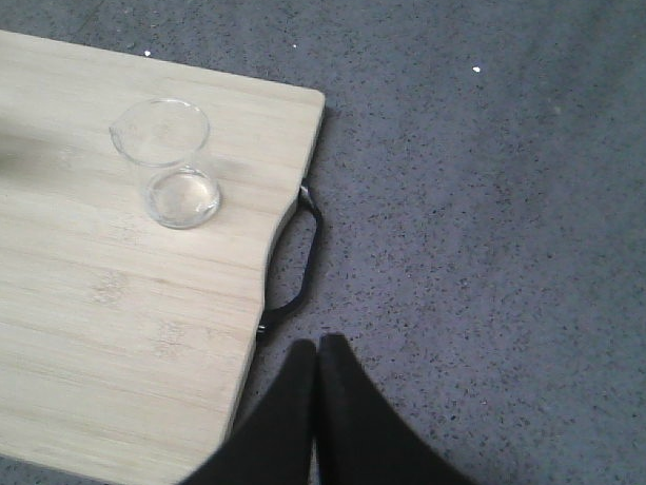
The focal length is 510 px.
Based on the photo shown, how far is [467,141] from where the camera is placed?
38.1 centimetres

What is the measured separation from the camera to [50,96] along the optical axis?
35.4cm

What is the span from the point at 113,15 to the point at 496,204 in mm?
347

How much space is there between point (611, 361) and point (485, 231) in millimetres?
103

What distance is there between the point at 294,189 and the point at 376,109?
11.4cm

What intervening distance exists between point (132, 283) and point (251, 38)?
24.6cm

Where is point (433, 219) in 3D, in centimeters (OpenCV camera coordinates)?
(7.3, -1.5, 34.0)

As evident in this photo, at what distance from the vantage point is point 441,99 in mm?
404

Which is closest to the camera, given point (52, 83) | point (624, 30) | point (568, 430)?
point (568, 430)

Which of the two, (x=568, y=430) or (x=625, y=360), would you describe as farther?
(x=625, y=360)

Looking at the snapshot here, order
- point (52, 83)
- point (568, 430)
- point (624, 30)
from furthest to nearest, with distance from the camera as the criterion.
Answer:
point (624, 30)
point (52, 83)
point (568, 430)

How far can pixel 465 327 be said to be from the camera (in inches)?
11.80

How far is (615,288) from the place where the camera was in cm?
32.0

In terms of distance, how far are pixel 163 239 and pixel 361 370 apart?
0.735ft

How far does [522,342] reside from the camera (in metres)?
0.30

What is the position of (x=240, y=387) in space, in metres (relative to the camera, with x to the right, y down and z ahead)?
(-0.041, 0.072, 0.259)

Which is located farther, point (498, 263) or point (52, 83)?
point (52, 83)

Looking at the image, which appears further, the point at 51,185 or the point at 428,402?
the point at 51,185

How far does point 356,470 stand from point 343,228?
0.877ft

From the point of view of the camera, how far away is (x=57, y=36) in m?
0.41

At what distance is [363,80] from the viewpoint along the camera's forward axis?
0.41m

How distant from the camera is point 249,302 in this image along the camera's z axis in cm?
28.0

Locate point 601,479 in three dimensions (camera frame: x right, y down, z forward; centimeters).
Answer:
(13.8, 11.7, 26.0)
